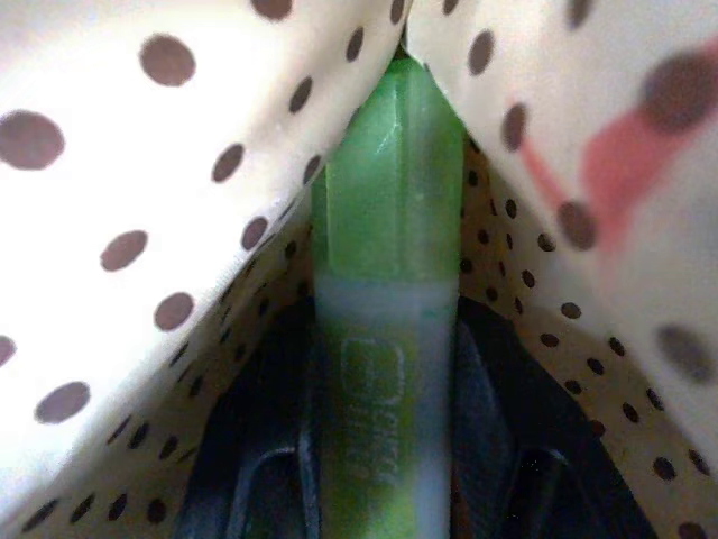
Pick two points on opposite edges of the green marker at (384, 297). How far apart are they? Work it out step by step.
True size ≈ 2.6 cm
Edges: (314, 295), (457, 301)
Size in the image = √((457 − 314)² + (301 − 295)²) = 143 px
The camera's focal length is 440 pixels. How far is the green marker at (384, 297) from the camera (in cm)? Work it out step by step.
Distance = focal length × true size ÷ size in the image = 440 × 2.6 ÷ 143 = 8.0 cm
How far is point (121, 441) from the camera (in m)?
0.071
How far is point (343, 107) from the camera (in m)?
0.064
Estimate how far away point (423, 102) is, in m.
0.068
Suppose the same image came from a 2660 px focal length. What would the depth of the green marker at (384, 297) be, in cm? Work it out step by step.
Distance = focal length × true size ÷ size in the image = 2660 × 2.6 ÷ 143 = 48.4 cm
